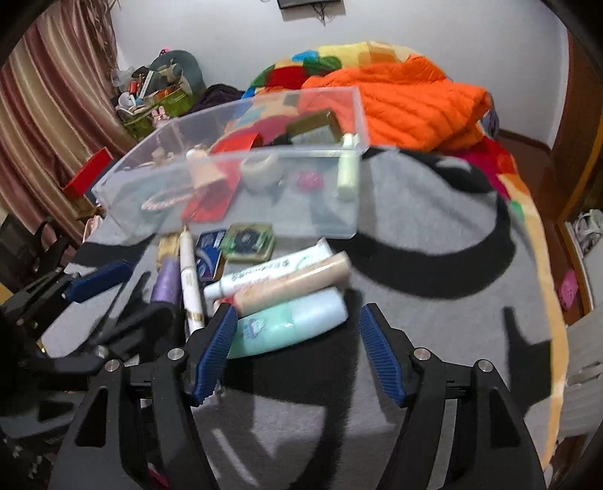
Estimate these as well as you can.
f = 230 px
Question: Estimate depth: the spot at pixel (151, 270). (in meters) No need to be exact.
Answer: approx. 0.18 m

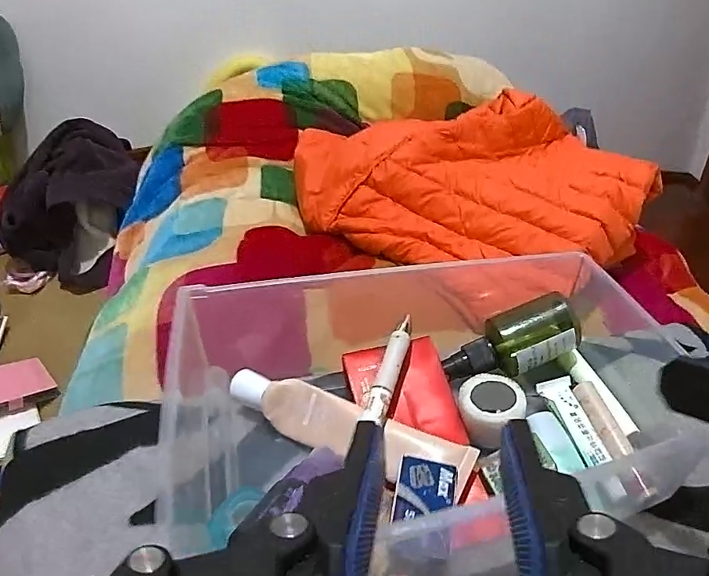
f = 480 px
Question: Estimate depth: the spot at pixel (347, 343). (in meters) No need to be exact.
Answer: approx. 0.29 m

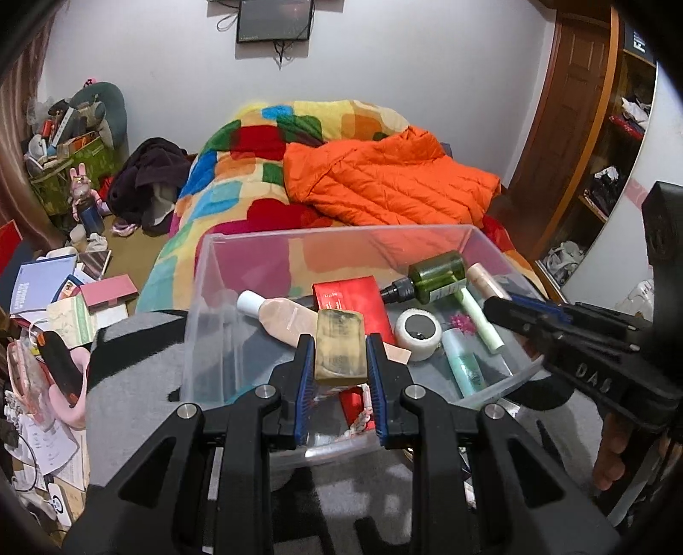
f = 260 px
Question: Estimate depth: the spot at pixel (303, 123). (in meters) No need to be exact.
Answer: approx. 0.70 m

